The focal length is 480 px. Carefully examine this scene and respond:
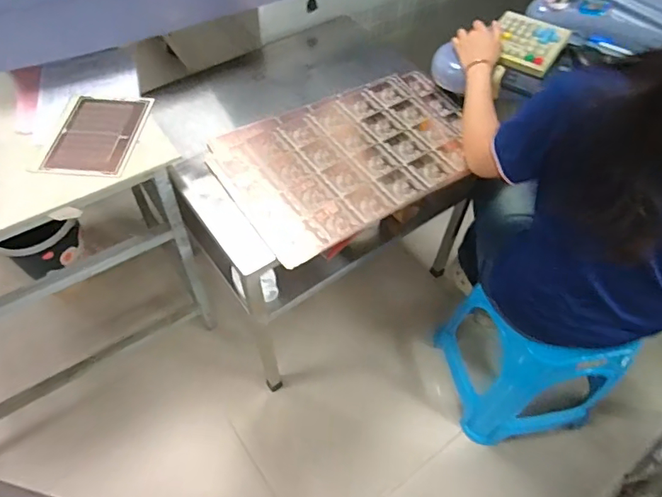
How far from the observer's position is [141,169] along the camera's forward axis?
3.067 ft

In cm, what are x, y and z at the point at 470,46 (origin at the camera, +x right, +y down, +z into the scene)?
(30.5, -44.3, 105.8)

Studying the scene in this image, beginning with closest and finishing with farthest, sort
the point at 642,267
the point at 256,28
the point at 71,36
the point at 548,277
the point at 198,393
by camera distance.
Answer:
1. the point at 642,267
2. the point at 548,277
3. the point at 71,36
4. the point at 256,28
5. the point at 198,393

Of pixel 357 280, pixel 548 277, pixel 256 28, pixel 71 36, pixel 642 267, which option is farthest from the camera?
pixel 357 280

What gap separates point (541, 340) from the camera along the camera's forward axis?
1.014 metres

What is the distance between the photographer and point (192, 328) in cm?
139.0

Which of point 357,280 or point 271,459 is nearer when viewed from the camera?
point 271,459

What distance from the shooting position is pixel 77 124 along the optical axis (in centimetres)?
98.3

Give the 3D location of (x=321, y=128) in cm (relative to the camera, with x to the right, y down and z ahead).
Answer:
(-2.1, -27.1, 109.0)

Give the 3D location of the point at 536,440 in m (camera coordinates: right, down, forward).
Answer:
(0.549, 0.513, 1.290)

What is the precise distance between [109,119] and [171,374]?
28.77 inches

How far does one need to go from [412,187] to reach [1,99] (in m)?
0.876

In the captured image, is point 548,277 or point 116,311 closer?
point 548,277

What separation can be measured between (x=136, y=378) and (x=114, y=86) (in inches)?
30.86

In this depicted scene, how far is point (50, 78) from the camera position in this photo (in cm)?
103.9

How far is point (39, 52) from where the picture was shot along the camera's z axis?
103.2 centimetres

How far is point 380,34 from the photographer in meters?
1.500

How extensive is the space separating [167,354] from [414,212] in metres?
0.798

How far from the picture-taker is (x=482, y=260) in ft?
3.569

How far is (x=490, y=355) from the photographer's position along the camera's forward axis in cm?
135.8

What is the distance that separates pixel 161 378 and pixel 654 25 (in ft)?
4.957

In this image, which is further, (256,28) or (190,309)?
(190,309)

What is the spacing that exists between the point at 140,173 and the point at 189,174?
105 mm
